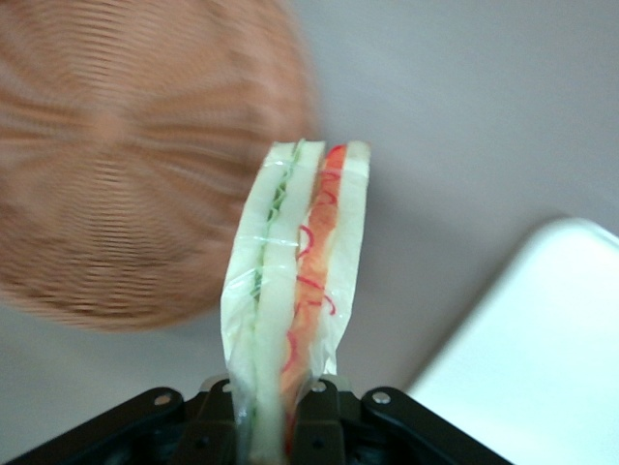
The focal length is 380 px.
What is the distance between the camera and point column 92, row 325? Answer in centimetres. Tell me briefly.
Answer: It's roughly 28.1 cm from the lens.
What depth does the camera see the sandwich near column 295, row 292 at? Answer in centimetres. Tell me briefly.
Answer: Approximately 12.6 cm.
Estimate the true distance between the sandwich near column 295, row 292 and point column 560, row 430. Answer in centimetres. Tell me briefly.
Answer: Just about 35.2 cm.
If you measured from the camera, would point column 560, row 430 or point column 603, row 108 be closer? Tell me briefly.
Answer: Looks like point column 603, row 108.
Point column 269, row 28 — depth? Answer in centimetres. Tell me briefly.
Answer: I'd say 22.3 cm.
